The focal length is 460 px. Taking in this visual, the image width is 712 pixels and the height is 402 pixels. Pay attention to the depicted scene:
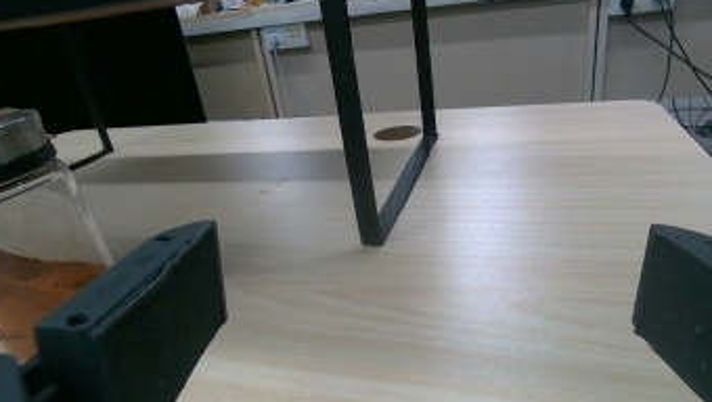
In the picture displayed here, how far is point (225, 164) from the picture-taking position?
21.87 inches

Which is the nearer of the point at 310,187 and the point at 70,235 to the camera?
the point at 70,235

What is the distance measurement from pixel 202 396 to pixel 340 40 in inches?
7.71

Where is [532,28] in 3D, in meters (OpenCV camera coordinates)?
(0.528, -0.516, 1.331)

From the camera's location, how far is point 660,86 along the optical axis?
1.262 m

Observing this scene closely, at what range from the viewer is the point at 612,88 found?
1.317 metres

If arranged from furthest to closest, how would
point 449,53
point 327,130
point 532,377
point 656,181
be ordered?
1. point 449,53
2. point 327,130
3. point 656,181
4. point 532,377

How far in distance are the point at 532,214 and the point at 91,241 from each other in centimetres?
28.0

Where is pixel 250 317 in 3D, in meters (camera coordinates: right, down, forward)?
(-0.060, 0.067, 0.266)

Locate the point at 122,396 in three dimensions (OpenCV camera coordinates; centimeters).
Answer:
(-3.1, 2.6, 6.3)

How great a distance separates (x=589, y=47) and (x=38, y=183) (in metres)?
1.424

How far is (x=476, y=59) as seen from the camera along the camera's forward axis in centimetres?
143.5

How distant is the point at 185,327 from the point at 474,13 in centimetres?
147.6

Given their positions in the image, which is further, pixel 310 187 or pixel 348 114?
pixel 310 187

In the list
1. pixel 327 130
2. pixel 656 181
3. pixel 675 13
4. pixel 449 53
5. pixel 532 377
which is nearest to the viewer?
pixel 532 377

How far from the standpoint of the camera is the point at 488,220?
327 mm

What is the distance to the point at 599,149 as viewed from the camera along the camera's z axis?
0.420 m

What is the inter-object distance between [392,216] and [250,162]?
258 mm

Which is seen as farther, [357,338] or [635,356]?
[357,338]

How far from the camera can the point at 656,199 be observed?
12.45 inches

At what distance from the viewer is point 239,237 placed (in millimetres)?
365

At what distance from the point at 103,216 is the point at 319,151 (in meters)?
0.231

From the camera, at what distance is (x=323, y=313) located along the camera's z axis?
25.7cm
